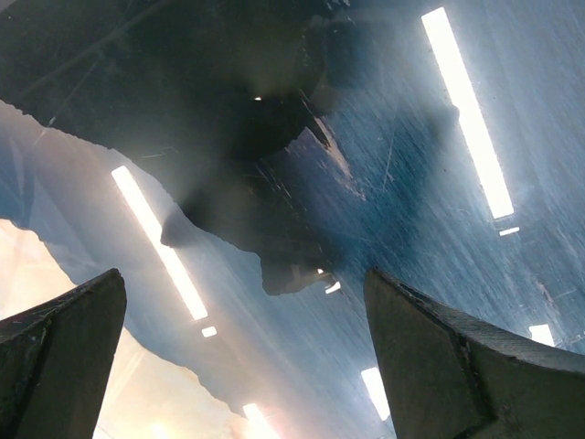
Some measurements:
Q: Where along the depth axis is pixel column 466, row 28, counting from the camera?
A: 12.1 cm
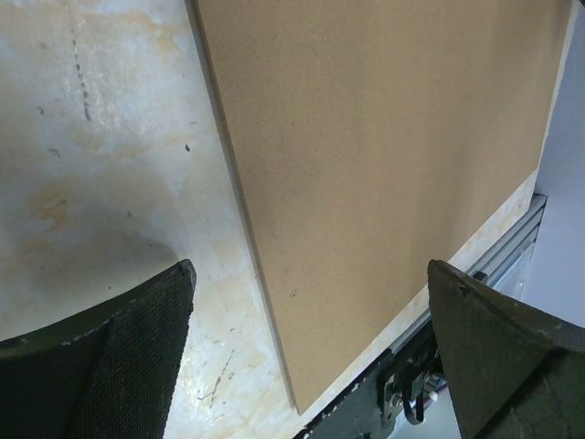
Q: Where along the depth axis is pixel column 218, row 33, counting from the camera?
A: 13.8 cm
